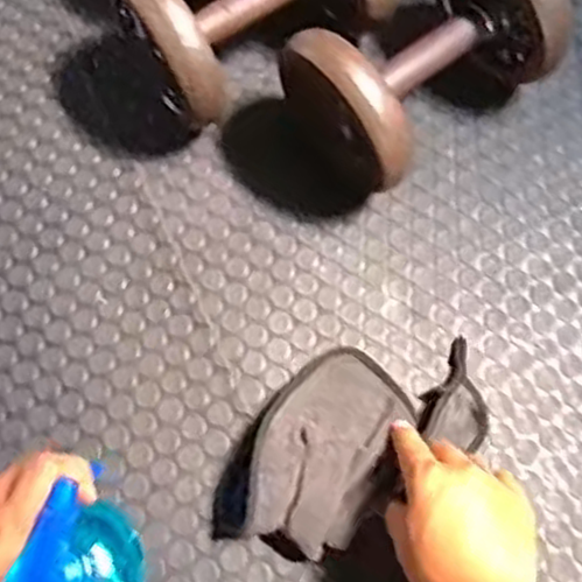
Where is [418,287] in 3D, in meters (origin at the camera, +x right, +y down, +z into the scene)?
(0.104, -0.005, 0.697)

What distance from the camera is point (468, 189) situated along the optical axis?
2.355ft

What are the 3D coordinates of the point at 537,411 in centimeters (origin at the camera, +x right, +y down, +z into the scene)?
(19.0, 9.0, 67.4)

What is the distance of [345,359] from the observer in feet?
2.227

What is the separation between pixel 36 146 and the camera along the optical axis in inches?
28.51

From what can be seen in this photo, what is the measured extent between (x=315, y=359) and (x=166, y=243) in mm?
156

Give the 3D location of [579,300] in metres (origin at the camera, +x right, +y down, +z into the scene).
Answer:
(0.234, 0.006, 0.694)

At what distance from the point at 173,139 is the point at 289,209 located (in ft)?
0.391

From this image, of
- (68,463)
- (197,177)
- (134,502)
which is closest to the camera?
(68,463)

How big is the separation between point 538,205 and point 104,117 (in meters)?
0.383

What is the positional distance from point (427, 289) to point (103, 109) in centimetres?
32.1

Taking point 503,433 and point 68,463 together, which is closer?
point 68,463

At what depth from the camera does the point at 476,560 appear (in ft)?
1.707

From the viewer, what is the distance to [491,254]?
702mm

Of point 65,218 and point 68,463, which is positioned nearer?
point 68,463

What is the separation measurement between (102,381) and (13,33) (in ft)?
1.100

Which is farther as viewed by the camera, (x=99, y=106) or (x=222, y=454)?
(x=99, y=106)

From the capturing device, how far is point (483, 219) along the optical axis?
71.0 centimetres

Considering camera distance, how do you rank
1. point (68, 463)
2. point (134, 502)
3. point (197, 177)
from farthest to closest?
point (197, 177) > point (134, 502) > point (68, 463)

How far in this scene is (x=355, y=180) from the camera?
717 mm

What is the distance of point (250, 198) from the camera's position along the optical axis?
717mm

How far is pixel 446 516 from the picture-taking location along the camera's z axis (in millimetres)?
544

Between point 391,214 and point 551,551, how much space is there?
0.917 ft
